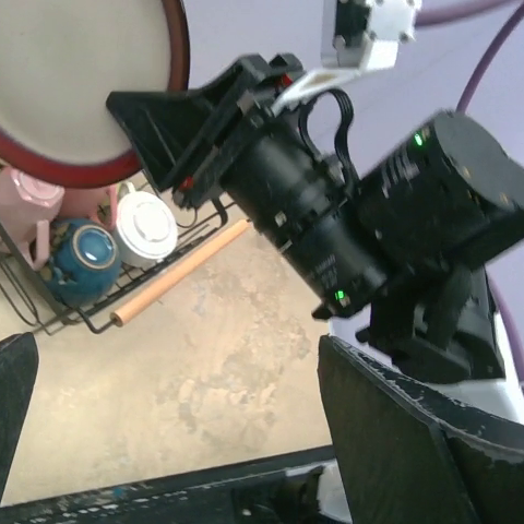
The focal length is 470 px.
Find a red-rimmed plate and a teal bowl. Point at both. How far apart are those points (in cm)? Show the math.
Red-rimmed plate: pixel (31, 59), depth ≈ 31.9 cm
Teal bowl: pixel (79, 275), depth ≈ 58.4 cm
Gap in the image plane ≈ 15.8 cm
Depth gap = 58.4 - 31.9 = 26.5 cm
Straight-line distance = √(gap in the image plane² + depth gap²) = √(15.8² + 26.5²) = 30.9 cm
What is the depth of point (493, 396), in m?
0.29
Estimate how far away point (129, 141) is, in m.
0.33
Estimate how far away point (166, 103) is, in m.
0.29
